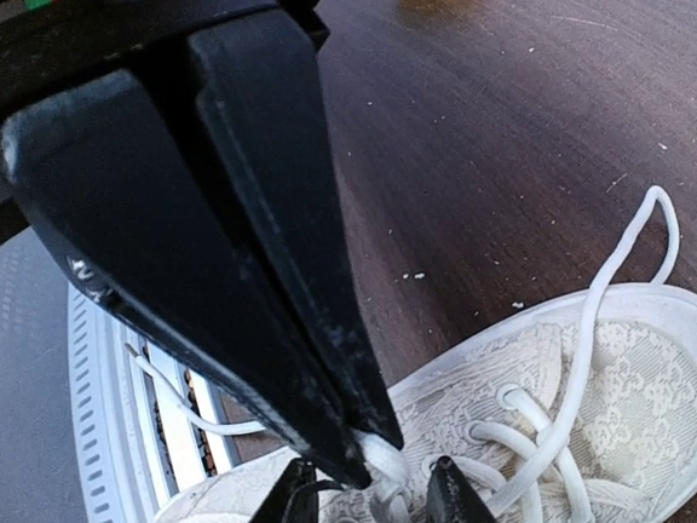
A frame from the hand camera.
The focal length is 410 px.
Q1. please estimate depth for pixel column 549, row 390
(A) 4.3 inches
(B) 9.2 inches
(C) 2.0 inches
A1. A

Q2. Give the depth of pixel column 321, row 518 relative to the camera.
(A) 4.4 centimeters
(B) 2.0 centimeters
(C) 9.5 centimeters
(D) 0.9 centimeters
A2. C

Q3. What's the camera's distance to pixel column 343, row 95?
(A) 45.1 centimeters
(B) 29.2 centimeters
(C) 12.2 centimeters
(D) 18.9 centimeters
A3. B

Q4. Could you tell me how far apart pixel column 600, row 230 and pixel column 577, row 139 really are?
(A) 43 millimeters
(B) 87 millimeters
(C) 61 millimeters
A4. C

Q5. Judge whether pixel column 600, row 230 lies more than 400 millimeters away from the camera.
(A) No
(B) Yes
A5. A

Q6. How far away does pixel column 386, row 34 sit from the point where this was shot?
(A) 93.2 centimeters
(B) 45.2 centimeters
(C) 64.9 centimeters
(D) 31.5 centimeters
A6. D

